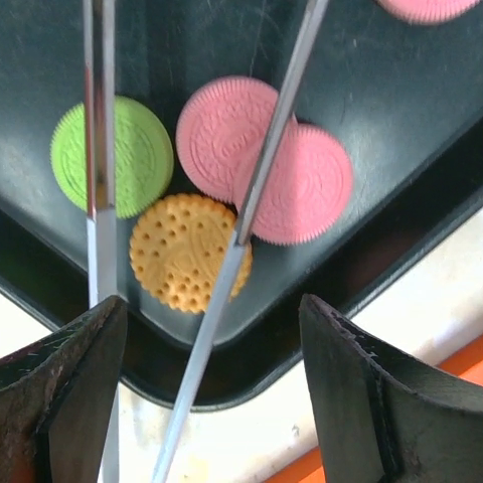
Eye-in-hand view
Measured from the camera's view, what's the offset of the orange cookie seen at (184, 226) from the pink cookie seen at (308, 185) in left/right, up/down and forward/back?
Left: 1.8 inches, then down: 0.6 inches, then forward: 0.4 inches.
Is the orange cookie seen at (184, 226) wider than 3.1 inches in width?
No.
The green cookie seen at (143, 141) doesn't move. Which way, right or left, does the pink cookie seen at (308, 185) need to travel in the image to reach it?
Left.
